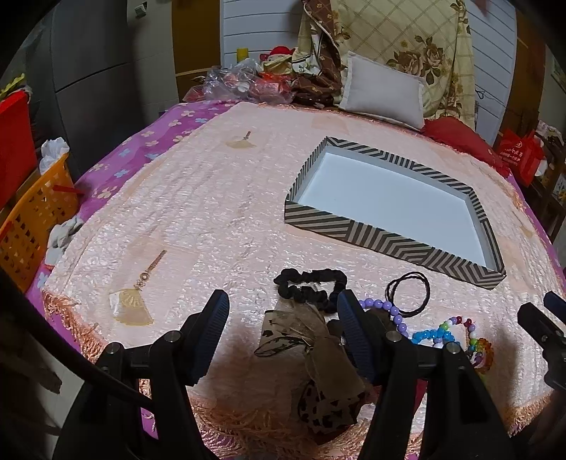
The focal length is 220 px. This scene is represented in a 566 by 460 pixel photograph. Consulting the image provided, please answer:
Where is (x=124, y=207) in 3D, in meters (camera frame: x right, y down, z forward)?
(-0.260, -0.049, 0.286)

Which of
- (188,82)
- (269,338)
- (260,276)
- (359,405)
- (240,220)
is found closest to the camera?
(359,405)

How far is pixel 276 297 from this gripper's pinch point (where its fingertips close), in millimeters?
81

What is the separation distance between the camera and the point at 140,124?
1231 mm

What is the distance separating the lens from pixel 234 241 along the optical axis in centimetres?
25.3

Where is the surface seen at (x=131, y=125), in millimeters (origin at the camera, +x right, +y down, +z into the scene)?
(-949, -703, 982)

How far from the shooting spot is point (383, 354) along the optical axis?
0.211 feet

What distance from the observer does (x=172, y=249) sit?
241mm

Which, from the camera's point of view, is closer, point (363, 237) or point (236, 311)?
point (236, 311)

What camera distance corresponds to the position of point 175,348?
0.066 meters

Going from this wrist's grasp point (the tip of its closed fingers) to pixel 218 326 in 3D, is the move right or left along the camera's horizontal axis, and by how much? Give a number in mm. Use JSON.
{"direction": "left", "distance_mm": 31}

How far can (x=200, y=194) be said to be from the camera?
1.025ft

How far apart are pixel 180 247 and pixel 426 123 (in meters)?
1.058

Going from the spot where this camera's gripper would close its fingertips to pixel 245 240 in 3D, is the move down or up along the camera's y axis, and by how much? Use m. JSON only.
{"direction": "up", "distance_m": 0.032}

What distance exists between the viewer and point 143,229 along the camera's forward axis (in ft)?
0.854

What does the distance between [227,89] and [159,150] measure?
1.622 feet

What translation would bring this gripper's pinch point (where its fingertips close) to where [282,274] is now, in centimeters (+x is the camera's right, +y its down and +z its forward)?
(-0.1, -0.1, 7.0)

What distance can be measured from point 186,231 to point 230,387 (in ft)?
0.638

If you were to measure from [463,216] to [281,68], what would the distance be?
0.985 m

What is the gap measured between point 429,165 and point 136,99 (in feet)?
5.963

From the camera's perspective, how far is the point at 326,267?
0.232m

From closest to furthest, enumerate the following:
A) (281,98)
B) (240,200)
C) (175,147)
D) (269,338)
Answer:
(269,338), (240,200), (175,147), (281,98)

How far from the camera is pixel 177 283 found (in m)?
0.211

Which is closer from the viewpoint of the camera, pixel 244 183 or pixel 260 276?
pixel 260 276

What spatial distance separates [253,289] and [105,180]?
1.480 feet

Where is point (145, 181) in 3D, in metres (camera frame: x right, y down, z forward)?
(-0.255, -0.104, 0.334)

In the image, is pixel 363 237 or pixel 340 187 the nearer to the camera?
pixel 363 237
